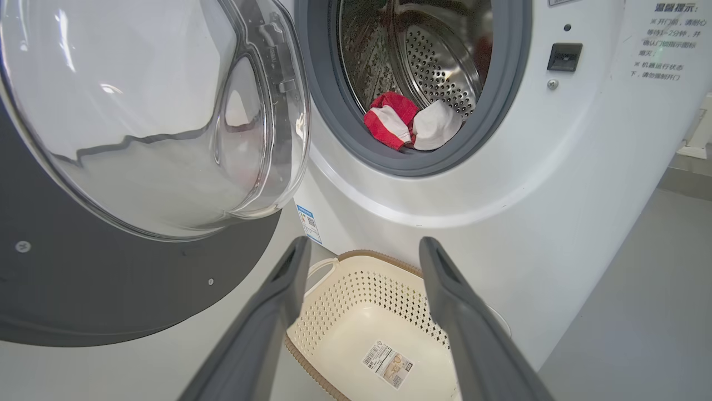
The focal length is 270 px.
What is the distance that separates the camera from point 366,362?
19.28 inches

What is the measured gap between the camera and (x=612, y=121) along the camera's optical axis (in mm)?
198

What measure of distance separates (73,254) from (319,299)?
0.363 m

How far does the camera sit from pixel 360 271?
53.5 cm

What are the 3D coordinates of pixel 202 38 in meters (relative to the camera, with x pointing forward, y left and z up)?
(0.210, 0.119, 0.146)

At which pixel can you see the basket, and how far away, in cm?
(367, 323), 54.9 cm

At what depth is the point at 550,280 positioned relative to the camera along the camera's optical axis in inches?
12.06

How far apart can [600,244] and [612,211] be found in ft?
0.121

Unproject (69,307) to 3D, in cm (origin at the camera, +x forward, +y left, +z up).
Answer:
(18.8, 20.4, -6.0)

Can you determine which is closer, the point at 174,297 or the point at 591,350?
the point at 174,297

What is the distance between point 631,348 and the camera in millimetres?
445

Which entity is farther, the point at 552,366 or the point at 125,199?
the point at 552,366

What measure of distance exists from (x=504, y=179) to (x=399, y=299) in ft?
1.012

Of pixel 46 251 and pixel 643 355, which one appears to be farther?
pixel 643 355

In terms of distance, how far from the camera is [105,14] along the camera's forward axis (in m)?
0.160

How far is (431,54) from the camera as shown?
626mm

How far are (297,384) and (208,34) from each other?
1.687 feet

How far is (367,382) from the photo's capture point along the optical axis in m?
0.464
